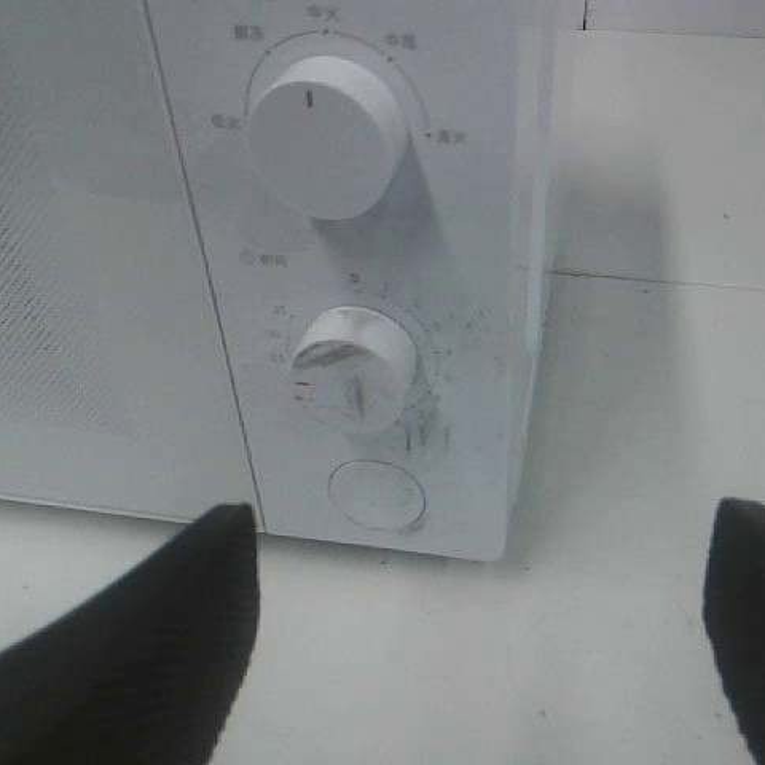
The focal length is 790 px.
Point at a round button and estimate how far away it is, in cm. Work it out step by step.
Position in the image: (376, 494)
Edge pixels: (328, 486), (424, 505)
Size in pixels = √((424 − 328)² + (505 − 486)²) = 98 px
True size ≈ 3.5 cm
Distance = focal length × true size ÷ size in pixels = 790 × 3.5 ÷ 98 = 28.2 cm
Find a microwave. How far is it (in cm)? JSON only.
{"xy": [260, 215], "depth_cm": 22.7}
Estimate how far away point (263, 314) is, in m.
0.25
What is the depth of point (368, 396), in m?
0.24
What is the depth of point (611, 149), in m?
0.69
